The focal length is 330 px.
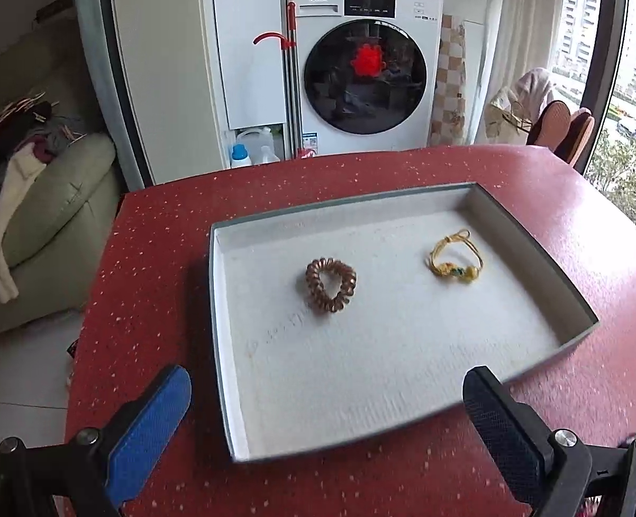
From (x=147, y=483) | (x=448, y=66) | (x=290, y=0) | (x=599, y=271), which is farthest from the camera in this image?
(x=448, y=66)

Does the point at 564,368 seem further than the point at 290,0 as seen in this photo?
No

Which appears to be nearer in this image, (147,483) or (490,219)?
(147,483)

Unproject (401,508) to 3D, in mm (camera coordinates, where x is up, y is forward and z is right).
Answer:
(-149, 148, 49)

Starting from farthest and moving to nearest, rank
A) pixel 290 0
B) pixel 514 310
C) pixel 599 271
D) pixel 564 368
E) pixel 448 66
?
pixel 448 66 > pixel 290 0 > pixel 599 271 > pixel 514 310 > pixel 564 368

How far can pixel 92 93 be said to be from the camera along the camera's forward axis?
0.892 meters

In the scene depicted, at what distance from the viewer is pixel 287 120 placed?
1.074 meters

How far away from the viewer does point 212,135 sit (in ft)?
3.053

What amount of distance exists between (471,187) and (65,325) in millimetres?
1217

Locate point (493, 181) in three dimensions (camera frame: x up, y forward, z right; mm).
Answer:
(112, 410, 249)

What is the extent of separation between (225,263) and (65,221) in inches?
26.15

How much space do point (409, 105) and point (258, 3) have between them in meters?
0.733

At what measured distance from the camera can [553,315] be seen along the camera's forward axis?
0.783ft

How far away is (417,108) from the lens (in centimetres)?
124.1

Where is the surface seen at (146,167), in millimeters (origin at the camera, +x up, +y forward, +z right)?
(310, 961, -575)

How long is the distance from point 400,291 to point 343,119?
3.725 ft

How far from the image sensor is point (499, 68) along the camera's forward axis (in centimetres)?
100.1

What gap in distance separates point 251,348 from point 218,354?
4.1 centimetres

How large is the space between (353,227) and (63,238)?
0.793 m

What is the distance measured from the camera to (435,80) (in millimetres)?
1207

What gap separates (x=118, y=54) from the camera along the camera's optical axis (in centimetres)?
68.0

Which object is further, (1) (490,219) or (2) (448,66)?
(2) (448,66)

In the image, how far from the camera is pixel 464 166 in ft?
1.437
